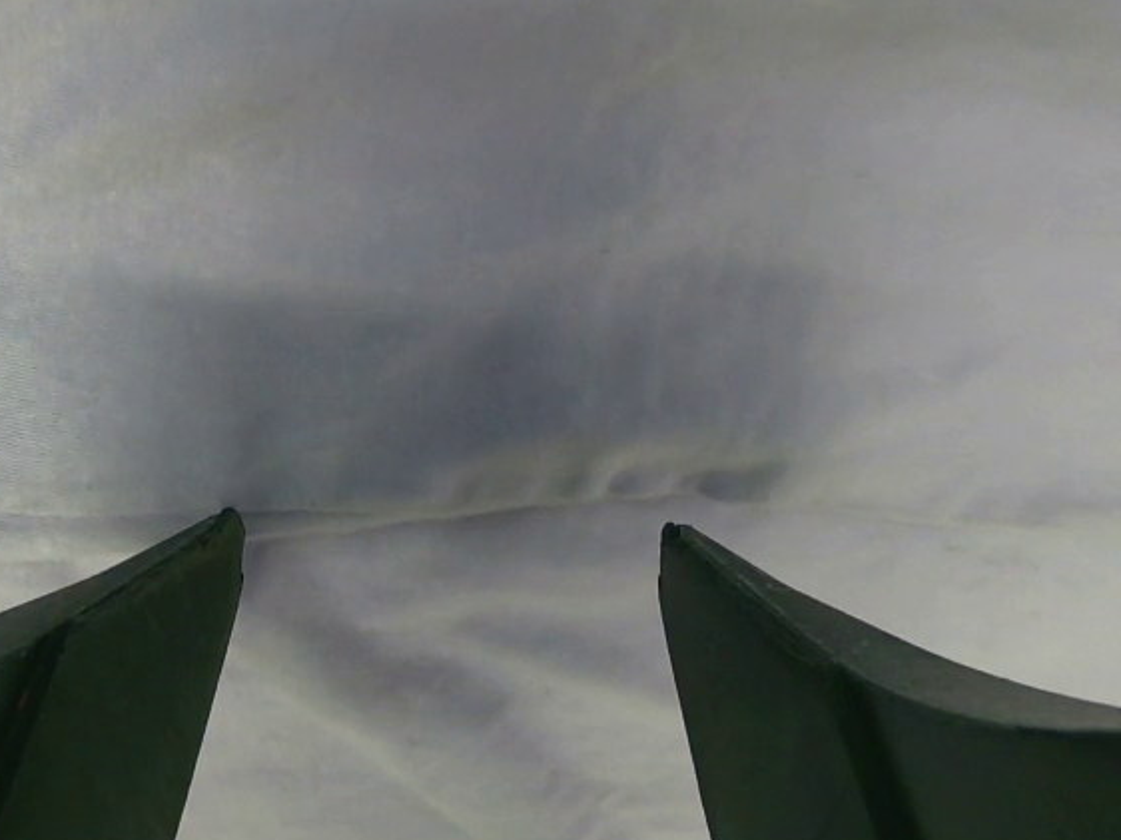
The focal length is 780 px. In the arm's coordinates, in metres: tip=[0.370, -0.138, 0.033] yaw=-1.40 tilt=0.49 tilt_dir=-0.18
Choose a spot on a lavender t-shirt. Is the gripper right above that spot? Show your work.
Lavender t-shirt: pixel (483, 260)
Where the gripper would land: (437, 491)
Gap right in the image: about 0.009 m
Gap up in the image: about 0.049 m
Image right, in the arm's axes = (cos(yaw), sin(yaw)) = (cos(-1.40), sin(-1.40)) = (0.170, -0.985)
Image up, in the arm's axes = (-sin(yaw), cos(yaw)) = (0.985, 0.170)
Move = gap right * image right + gap up * image up = 0.009 * (0.170, -0.985) + 0.049 * (0.985, 0.170) = (0.050, -0.001) m
Target = tip + move = (0.370, -0.138) + (0.050, -0.001) = (0.420, -0.139) m
Distance to move = sqrt(0.050^2 + (-0.001)^2) = 0.050 m
Lined up (within 0.02 m)? 0.050 >= 0.02, so no
